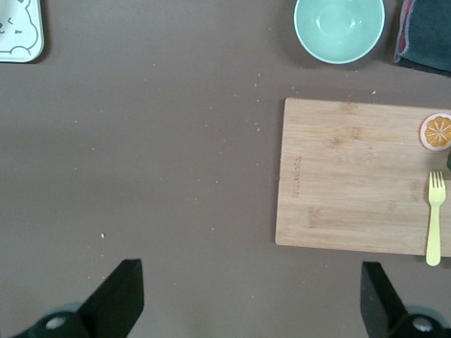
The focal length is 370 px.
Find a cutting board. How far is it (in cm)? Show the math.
Pixel: (355, 162)
Opposite edges: (384, 252), (394, 106)
Apparent size = √((394 - 384)² + (252 - 106)²) = 146 px
Actual size ≈ 23.8 cm
Distance = focal length · actual size / apparent size = 370 · 23.8 / 146 = 60.3 cm
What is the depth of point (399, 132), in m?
0.559
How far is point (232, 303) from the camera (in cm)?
64.2
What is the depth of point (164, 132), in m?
0.585
